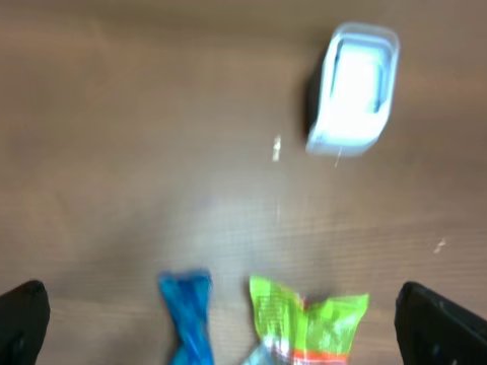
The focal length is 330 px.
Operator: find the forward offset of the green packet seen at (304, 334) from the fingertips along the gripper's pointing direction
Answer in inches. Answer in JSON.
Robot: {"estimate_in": 7}
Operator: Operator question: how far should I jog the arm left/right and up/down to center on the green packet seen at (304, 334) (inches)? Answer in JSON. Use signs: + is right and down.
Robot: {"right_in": 4, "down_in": 9}
